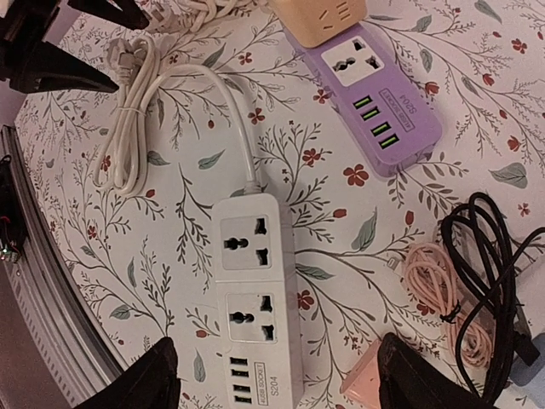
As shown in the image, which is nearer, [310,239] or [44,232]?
[310,239]

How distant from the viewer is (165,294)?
234 mm

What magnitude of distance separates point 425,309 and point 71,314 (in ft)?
1.207

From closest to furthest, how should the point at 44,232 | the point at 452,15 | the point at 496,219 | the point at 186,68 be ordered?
the point at 496,219
the point at 452,15
the point at 186,68
the point at 44,232

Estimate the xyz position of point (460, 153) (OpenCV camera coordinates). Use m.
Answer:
(0.134, -0.035, 0.177)

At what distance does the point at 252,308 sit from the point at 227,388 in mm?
66

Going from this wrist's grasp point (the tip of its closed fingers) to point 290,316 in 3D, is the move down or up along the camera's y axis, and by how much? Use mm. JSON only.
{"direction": "down", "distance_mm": 21}

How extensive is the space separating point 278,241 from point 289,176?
0.056m

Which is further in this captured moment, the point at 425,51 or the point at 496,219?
the point at 425,51

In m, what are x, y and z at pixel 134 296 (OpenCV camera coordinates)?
(-0.132, 0.089, 0.245)

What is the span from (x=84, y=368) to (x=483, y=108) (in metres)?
0.482

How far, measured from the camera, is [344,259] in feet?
0.637

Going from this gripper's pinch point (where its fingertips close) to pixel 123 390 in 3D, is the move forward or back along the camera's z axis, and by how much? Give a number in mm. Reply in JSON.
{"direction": "back", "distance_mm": 36}

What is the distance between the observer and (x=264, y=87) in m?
0.231

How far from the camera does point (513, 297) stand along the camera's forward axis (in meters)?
0.131

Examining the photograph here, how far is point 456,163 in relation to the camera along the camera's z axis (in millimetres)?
177

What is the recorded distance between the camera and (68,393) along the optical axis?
0.875ft

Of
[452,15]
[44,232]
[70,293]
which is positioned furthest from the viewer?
[44,232]

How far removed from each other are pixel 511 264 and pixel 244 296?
0.549 feet

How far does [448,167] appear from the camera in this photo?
17.9 cm

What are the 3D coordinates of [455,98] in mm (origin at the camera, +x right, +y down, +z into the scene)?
(138, -79, 182)

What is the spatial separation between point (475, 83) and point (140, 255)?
324mm

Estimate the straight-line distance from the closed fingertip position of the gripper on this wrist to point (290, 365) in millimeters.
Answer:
91

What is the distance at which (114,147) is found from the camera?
10.02 inches

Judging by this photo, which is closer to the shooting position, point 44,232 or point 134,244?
point 134,244

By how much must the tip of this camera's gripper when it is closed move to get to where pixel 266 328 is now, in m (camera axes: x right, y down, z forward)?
(-0.006, 0.028, 0.082)

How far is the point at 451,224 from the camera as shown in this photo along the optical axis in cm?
16.3
